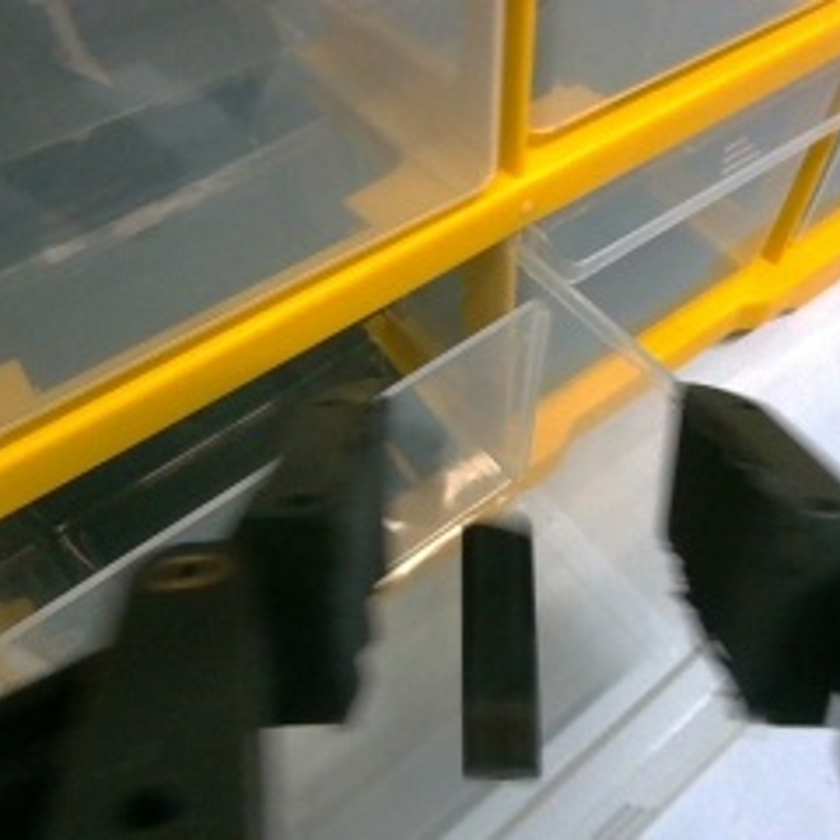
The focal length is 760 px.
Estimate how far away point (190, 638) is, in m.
0.064
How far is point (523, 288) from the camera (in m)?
0.167
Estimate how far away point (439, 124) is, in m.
0.125
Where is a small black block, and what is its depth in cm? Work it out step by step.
Pixel: (498, 652)
Opposite edges: (502, 519), (502, 778)
Size in the image = 778 - 519 = 259 px
Physical size ≈ 6.1 cm
Depth = focal length × physical size / size in the image = 760 × 6.1 / 259 = 17.9 cm
